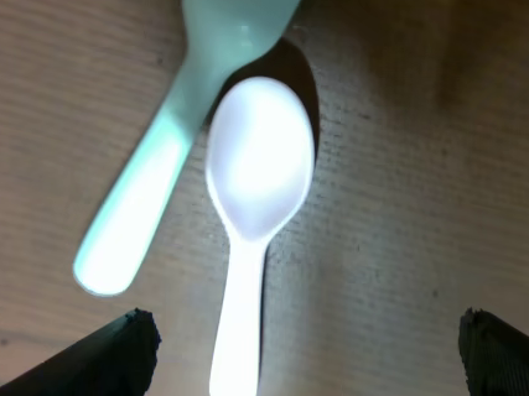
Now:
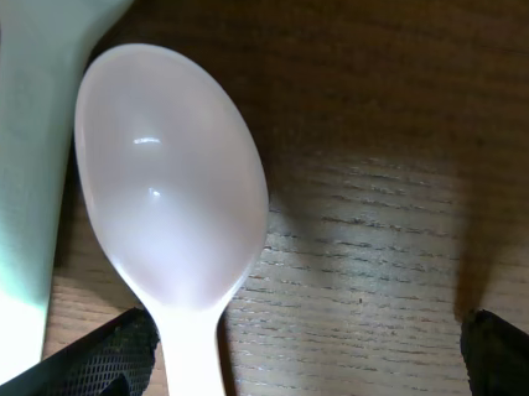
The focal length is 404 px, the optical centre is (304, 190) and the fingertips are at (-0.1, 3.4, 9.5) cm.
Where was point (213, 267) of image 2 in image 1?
[269, 211]
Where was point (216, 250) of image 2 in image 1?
[272, 199]
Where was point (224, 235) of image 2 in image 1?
[282, 190]
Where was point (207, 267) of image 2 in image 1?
[265, 210]
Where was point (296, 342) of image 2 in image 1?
[311, 273]
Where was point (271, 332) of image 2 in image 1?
[297, 263]
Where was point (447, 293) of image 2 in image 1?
[416, 251]
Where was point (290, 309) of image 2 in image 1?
[311, 248]
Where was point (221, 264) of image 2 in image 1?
[276, 208]
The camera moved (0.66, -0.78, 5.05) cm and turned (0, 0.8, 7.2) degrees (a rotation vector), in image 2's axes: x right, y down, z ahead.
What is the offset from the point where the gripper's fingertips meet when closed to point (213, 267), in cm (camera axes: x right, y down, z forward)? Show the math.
Match in image 1: (269, 211)
Lens distortion: small
With the camera's turn undone = (269, 211) rotated by (0, -0.8, -7.2) degrees = (266, 216)
Disparity in x = 266 - 213 = 53 px
Pixels from centre = 266 - 304 = -38 px
Depth = (focal length * move right - pixels from centre * move ahead) / disparity = (404 * 0.66 - (-38) * 5.05) / 53 = (266.64 - (-191.9)) / 53 = 458.54 / 53 = 8.7 cm
Right of the camera = (x - centre x) * depth / focal length = (213 - 304) * 8.7 / 404 = -2.0 cm
Down from the camera = (y - centre y) * depth / focal length = (267 - 190) * 8.7 / 404 = 1.7 cm
From the fingertips = (right, down, depth) - fingertips = (-2.0, 1.7, 8.7) - (-0.1, 3.4, 9.5) = (-1.9, -1.7, -0.8) cm
Between the fingers? no
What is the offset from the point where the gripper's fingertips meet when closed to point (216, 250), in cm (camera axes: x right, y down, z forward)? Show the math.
Match in image 1: (272, 199)
Lens distortion: small
With the camera's turn undone = (272, 199) rotated by (0, -0.8, -7.2) degrees = (268, 203)
Disparity in x = 268 - 216 = 52 px
Pixels from centre = 268 - 304 = -36 px
Depth = (focal length * move right - pixels from centre * move ahead) / disparity = (404 * 0.66 - (-36) * 5.05) / 52 = (266.64 - (-181.8)) / 52 = 448.44 / 52 = 8.6 cm
Right of the camera = (x - centre x) * depth / focal length = (216 - 304) * 8.6 / 404 = -1.9 cm
Down from the camera = (y - centre y) * depth / focal length = (250 - 190) * 8.6 / 404 = 1.3 cm
From the fingertips = (right, down, depth) - fingertips = (-1.9, 1.3, 8.6) - (-0.1, 3.4, 9.5) = (-1.8, -2.1, -0.9) cm
Between the fingers? no
